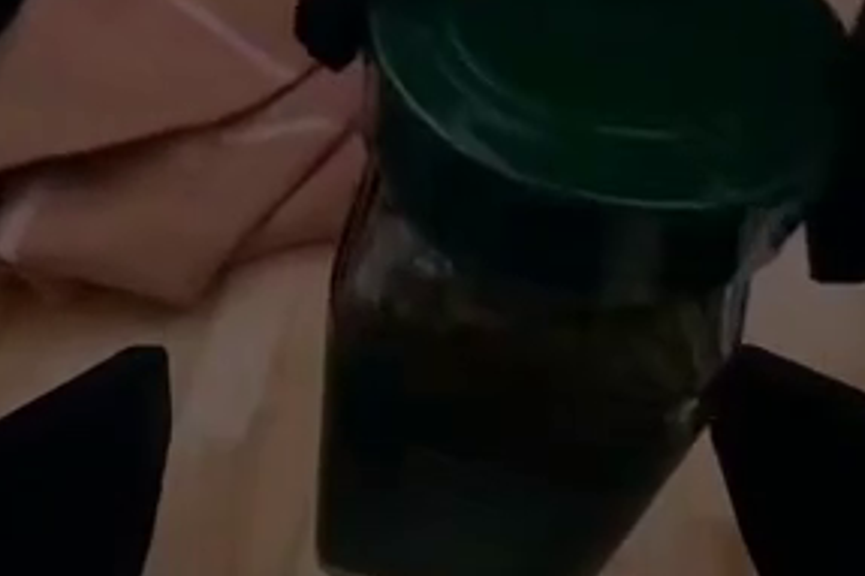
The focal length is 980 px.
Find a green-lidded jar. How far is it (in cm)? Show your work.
Position in the image: (607, 46)
Edges: (347, 229), (746, 285)
Apparent size = √((746 − 347)² + (285 − 229)²) = 403 px
Physical size ≈ 3.7 cm
Depth = focal length × physical size ÷ apparent size = 980 × 3.7 ÷ 403 = 9.0 cm
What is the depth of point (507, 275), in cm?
8.2
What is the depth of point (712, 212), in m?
0.074
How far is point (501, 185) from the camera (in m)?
0.077
